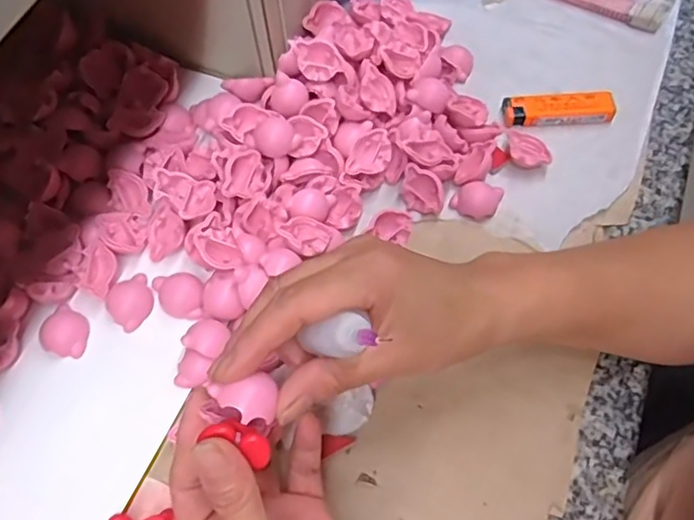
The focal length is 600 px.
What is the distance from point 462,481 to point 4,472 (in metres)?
0.26

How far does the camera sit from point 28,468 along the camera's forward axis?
0.35 m

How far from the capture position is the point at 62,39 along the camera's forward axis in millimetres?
454

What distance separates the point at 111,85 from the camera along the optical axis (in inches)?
17.49

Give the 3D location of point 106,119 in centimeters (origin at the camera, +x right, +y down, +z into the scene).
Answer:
(-17.3, -10.1, 43.3)

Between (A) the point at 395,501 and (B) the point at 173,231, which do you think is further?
(B) the point at 173,231

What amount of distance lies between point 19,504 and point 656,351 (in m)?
0.38

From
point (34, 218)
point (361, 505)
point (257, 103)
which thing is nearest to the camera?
point (361, 505)

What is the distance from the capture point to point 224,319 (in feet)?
1.24

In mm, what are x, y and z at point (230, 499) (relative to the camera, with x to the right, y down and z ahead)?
(-49, 101, 253)

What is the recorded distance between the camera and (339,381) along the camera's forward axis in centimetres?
27.0

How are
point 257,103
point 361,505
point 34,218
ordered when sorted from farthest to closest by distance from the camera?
point 257,103 > point 34,218 > point 361,505

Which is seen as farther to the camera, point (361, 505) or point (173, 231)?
point (173, 231)

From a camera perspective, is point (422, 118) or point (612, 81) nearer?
point (422, 118)

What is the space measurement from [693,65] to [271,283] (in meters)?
0.41

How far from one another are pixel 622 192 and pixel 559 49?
5.90 inches

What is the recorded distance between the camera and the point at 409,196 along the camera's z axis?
42.7 cm

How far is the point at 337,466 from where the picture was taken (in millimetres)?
353

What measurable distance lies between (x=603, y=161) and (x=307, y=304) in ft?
0.93

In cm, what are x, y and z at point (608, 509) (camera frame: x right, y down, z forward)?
(14.8, 14.1, 34.1)

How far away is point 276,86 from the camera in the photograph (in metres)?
0.43

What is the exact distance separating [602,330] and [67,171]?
355mm

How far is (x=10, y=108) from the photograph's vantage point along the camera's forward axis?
430 millimetres
